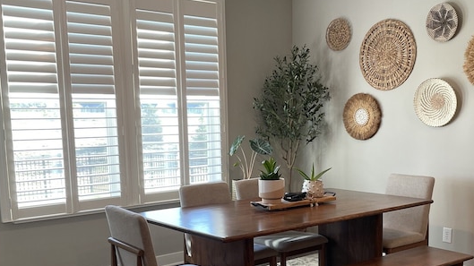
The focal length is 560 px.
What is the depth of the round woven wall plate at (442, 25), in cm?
459.0
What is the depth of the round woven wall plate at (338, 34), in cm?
545.3
